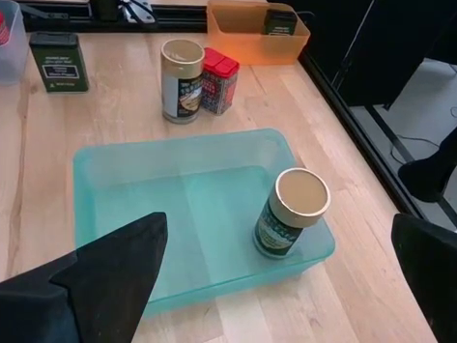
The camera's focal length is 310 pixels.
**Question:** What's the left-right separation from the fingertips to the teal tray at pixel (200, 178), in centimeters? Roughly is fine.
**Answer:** 8cm to the left or so.

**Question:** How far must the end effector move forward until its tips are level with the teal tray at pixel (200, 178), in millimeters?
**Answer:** Roughly 305mm ahead of the tips.

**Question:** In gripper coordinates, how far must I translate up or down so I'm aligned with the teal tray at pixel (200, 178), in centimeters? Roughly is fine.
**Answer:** Shift 11cm down.

